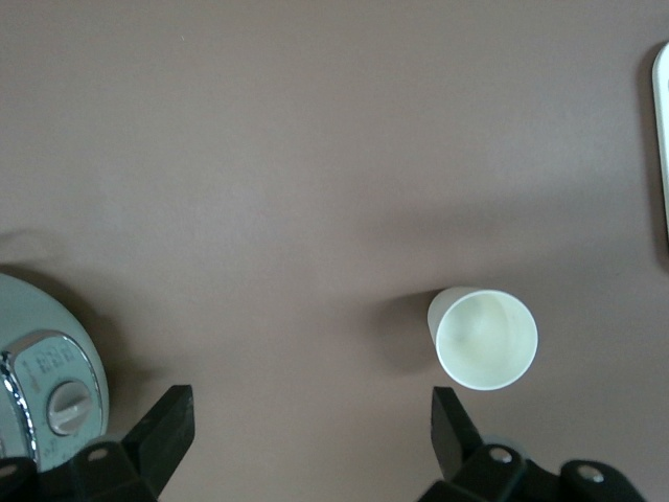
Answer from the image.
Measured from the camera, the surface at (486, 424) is 39.9 centimeters away.
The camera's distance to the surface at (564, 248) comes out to 38.1 centimeters.
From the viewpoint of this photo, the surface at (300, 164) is 37.9 centimeters away.
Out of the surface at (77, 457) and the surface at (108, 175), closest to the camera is the surface at (77, 457).
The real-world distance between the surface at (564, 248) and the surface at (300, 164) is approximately 26.2 centimeters.
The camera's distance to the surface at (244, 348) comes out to 39.7 centimeters.
